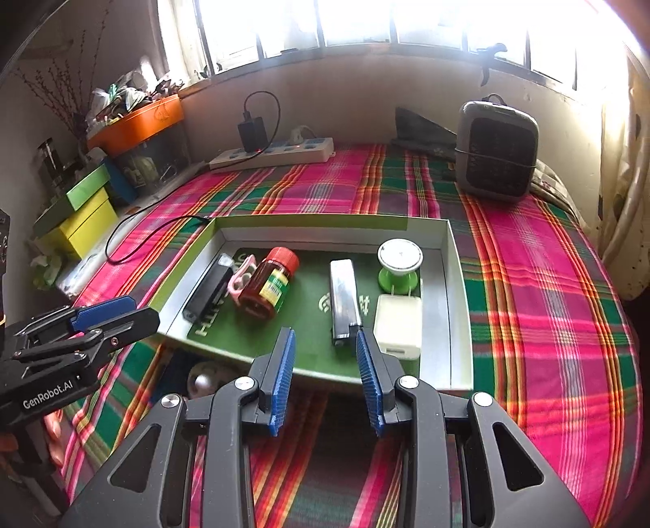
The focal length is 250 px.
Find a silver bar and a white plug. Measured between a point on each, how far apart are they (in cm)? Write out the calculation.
Silver bar: pixel (344, 301), depth ≈ 18.6 cm
White plug: pixel (398, 325), depth ≈ 15.5 cm
Offset across the image ≈ 3.5 cm
Depth offset = 18.6 - 15.5 = 3.1 cm
Straight-line distance = √(offset across the image² + depth offset²) = √(3.5² + 3.1²) = 4.7 cm
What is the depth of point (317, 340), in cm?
17.8
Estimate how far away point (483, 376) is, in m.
0.137
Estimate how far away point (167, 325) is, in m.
0.195
